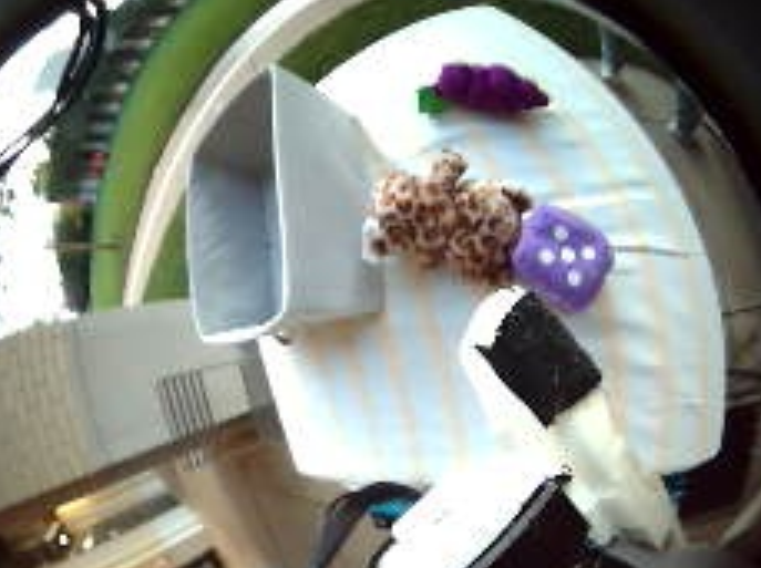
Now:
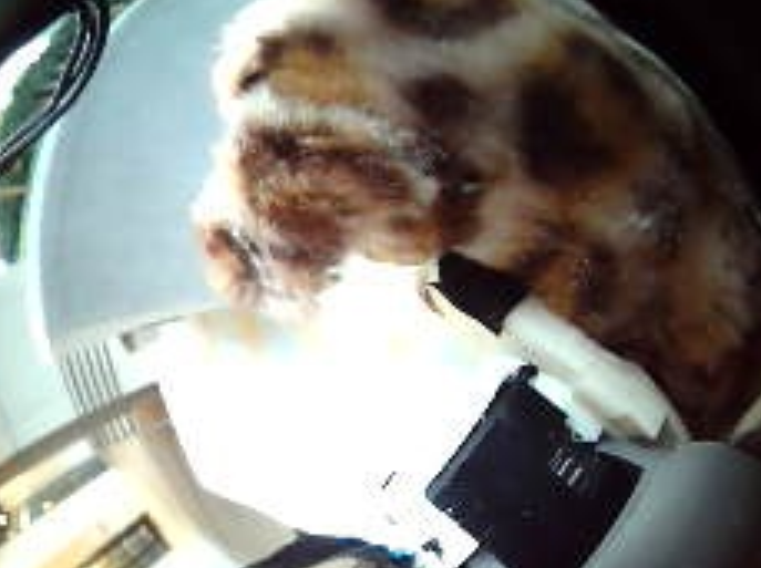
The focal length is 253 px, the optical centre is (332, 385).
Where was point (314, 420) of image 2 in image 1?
[392, 390]
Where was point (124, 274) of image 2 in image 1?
[318, 294]
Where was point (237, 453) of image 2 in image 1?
[335, 432]
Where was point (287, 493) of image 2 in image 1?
[372, 457]
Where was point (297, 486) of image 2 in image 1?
[380, 448]
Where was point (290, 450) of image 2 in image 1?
[376, 417]
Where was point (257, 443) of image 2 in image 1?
[352, 418]
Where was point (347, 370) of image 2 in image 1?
[410, 353]
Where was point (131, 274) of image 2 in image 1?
[320, 294]
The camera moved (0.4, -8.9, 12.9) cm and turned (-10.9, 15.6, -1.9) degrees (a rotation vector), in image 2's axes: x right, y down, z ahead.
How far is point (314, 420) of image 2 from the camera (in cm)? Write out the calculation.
Same point in image 1: (392, 390)
Lens distortion: small
Corrected for the turn = (392, 390) rotated by (10.9, -15.6, 1.9) degrees = (323, 343)
Shift in y = 343 - 420 = -77 px
Pixels from centre = 343 - 385 = -42 px
Depth = (focal length · move down - pixels from centre · move ahead) / shift = (253 · (-8.9) - (-42) · 12.9) / (-77) = (-2251.7 - (-541.8)) / (-77) = -1709.9 / (-77) = 22.2 cm
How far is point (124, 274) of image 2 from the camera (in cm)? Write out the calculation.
Same point in image 1: (318, 294)
Lens distortion: too large to triangulate
Estimated depth ≈ 6.6 cm
